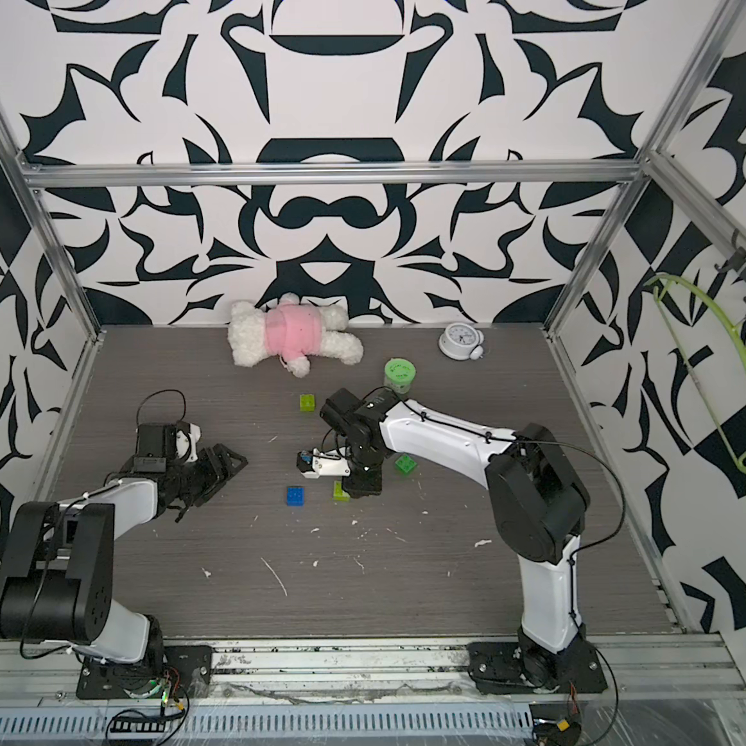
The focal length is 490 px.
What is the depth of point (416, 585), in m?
0.848
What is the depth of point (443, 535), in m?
0.902
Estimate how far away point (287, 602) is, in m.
0.826
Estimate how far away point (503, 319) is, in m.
1.272
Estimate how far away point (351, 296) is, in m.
1.216
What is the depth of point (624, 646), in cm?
79.2
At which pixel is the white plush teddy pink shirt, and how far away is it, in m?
(294, 332), 1.096 m
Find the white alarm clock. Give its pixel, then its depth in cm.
(458, 340), 115.9 cm
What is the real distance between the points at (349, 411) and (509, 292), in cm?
66.9
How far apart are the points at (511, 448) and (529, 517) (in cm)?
7.7
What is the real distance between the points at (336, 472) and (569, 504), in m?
0.380
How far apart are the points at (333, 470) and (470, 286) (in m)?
0.636
